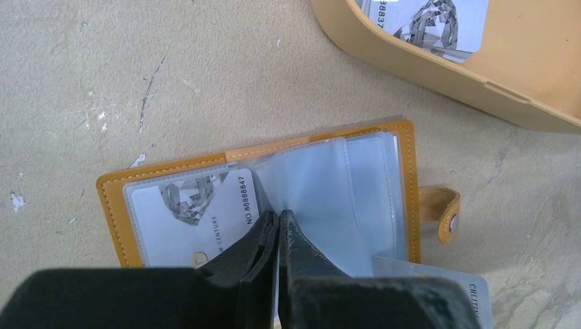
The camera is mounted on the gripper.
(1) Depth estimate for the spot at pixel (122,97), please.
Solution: 132 mm.
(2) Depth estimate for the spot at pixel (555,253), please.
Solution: 206 mm.
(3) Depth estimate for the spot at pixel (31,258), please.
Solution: 136 mm.
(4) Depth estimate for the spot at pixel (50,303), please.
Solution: 30 mm.
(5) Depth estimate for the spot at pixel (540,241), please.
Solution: 201 mm.
